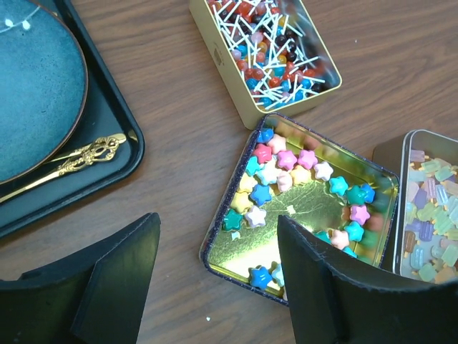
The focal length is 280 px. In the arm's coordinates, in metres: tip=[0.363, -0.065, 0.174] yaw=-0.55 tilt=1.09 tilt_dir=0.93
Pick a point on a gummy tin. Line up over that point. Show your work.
Gummy tin: pixel (230, 254)
Spot straight below the gripper: (198, 231)
Error right in the image ≈ 0.035 m
Error up in the image ≈ -0.024 m
Image right, in the arm's axes = (cos(yaw), sin(yaw)) = (cos(-0.55), sin(-0.55)) = (0.853, -0.523)
Image up, in the arm's axes = (-sin(yaw), cos(yaw)) = (0.523, 0.853)
Move = error right * image right + error up * image up = 0.035 * (0.853, -0.523) + (-0.024) * (0.523, 0.853) = (0.017, -0.039) m
New position = tip + move = (0.363, -0.065) + (0.017, -0.039) = (0.380, -0.104) m
Distance to move = sqrt(0.017^2 + (-0.039)^2) = 0.043 m
Lined up already (within 0.02 m)? 0.043 >= 0.02, so no
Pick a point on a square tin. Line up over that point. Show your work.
Square tin: pixel (391, 154)
Spot straight below the gripper: (198, 231)
Error right in the image ≈ 0.229 m
Error up in the image ≈ 0.092 m
Image right, in the arm's axes = (cos(yaw), sin(yaw)) = (cos(-0.55), sin(-0.55)) = (0.853, -0.523)
Image up, in the arm's axes = (-sin(yaw), cos(yaw)) = (0.523, 0.853)
Move = error right * image right + error up * image up = 0.229 * (0.853, -0.523) + 0.092 * (0.523, 0.853) = (0.243, -0.041) m
New position = tip + move = (0.363, -0.065) + (0.243, -0.041) = (0.606, -0.106) m
Distance to move = sqrt(0.243^2 + (-0.041)^2) = 0.246 m
Lined up already (within 0.02 m)? 0.246 >= 0.02, so no
